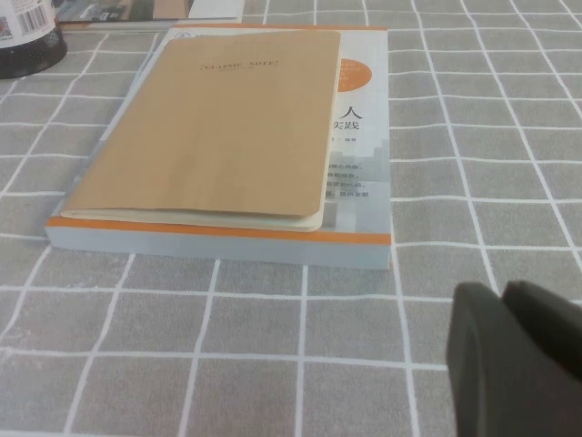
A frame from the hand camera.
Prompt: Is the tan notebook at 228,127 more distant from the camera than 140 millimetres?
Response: yes

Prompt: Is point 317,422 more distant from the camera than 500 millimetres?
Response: no

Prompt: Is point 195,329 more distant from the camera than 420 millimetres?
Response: no

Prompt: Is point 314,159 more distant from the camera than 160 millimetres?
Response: yes

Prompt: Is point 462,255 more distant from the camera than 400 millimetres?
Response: no

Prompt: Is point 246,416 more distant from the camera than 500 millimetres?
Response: no

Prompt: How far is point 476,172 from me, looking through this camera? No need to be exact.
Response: 347 millimetres

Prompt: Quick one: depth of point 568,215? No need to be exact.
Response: 315 millimetres

